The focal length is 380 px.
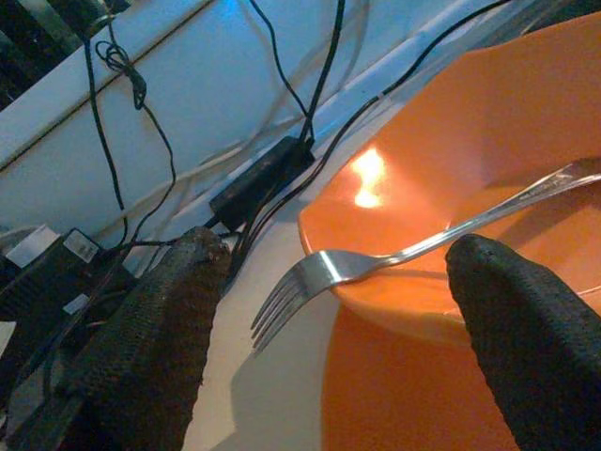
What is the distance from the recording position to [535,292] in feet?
0.233

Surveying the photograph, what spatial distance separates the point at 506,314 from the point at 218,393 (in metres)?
0.203

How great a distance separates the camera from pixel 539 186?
0.173 m

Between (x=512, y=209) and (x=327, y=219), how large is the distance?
8.9 cm

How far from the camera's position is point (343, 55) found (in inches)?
17.46

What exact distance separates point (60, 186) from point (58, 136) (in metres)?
0.060

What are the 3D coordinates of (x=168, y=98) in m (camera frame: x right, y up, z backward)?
(-0.147, 0.138, -0.415)

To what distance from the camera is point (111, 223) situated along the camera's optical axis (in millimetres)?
469

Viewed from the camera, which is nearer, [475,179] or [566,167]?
[566,167]

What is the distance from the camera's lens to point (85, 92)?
1.275 ft

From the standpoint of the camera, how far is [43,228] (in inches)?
16.41

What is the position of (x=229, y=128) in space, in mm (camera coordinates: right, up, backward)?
(-87, 113, -451)

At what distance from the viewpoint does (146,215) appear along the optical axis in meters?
0.474

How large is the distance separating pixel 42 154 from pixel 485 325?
0.475 metres

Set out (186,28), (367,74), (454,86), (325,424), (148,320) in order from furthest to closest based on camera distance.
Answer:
(367,74)
(186,28)
(454,86)
(325,424)
(148,320)

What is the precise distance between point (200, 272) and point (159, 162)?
403mm

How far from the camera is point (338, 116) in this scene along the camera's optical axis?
1.536ft

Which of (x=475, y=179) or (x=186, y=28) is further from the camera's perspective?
(x=186, y=28)

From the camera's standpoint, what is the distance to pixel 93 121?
410 mm

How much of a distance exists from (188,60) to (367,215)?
0.982 ft

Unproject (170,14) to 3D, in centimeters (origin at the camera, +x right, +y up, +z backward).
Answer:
(-13.1, 20.7, -37.4)

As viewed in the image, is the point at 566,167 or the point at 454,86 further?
the point at 454,86

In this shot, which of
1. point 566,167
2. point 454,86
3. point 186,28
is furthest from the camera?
point 186,28
